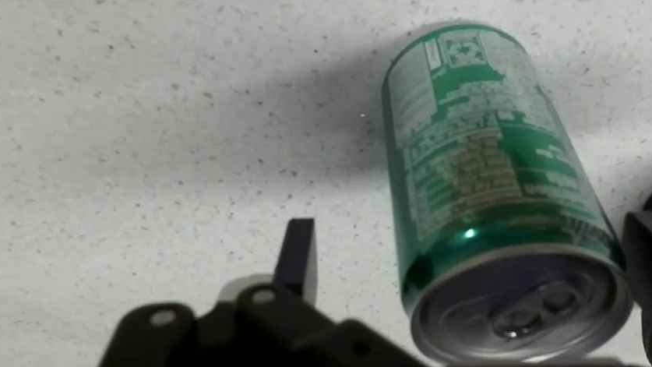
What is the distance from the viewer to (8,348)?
0.350 metres

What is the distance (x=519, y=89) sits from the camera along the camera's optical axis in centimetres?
16.5

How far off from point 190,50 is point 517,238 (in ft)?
0.442

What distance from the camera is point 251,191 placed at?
25.3 centimetres

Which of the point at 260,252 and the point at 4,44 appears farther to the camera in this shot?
the point at 260,252

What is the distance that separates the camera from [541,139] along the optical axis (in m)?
0.149

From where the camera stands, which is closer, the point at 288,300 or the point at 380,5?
the point at 288,300

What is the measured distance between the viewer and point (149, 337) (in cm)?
10.4

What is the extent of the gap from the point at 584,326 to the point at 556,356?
1.4cm

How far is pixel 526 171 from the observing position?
0.453 ft

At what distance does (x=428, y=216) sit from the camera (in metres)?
0.141

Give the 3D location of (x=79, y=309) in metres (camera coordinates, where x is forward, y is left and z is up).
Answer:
(0.320, 0.133, -0.069)

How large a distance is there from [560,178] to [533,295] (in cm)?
3.0

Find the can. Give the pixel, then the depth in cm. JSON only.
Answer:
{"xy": [490, 141], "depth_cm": 14.6}

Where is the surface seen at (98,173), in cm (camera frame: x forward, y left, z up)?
(24.8, 9.6, 0.4)

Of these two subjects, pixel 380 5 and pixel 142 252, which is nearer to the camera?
pixel 380 5

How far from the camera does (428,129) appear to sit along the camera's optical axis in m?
0.160

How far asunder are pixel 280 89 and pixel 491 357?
0.121m
